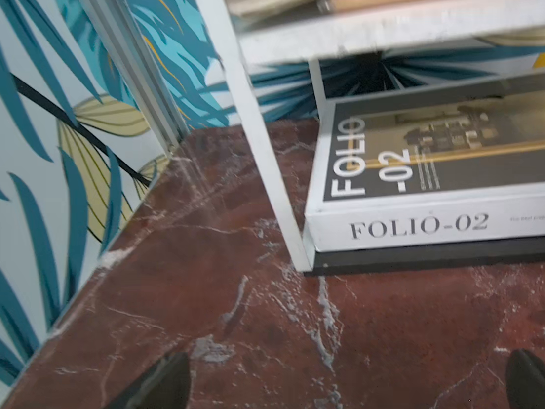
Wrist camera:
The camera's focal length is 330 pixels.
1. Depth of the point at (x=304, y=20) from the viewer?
0.145 metres
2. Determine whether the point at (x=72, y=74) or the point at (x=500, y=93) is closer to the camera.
The point at (x=500, y=93)
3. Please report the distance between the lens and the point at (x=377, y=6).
0.134 metres
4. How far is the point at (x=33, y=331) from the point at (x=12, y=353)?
0.021 metres
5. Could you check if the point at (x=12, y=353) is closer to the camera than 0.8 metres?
Yes
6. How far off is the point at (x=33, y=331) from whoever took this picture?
0.372 metres
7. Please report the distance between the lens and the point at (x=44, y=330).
0.381 metres
